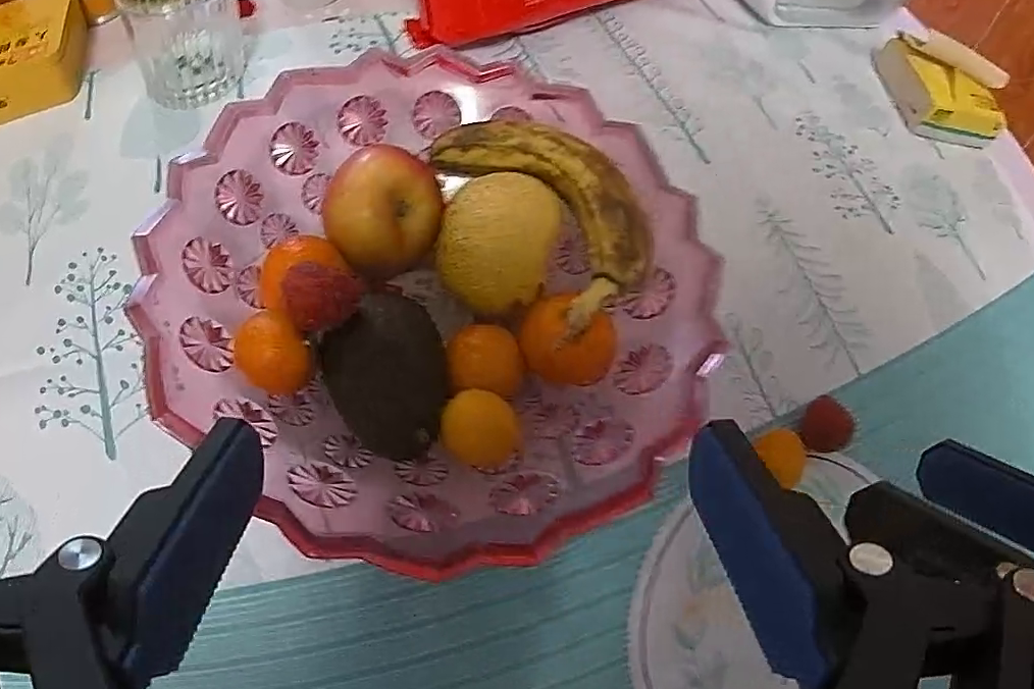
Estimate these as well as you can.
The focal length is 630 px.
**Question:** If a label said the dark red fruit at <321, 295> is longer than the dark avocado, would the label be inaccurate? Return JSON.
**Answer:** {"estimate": "yes"}

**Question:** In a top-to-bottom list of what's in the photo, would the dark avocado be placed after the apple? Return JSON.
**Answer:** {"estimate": "yes"}

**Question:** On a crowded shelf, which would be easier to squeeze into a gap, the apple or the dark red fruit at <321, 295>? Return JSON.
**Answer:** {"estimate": "the dark red fruit"}

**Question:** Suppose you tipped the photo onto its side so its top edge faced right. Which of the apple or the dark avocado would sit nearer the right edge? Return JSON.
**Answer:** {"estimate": "the apple"}

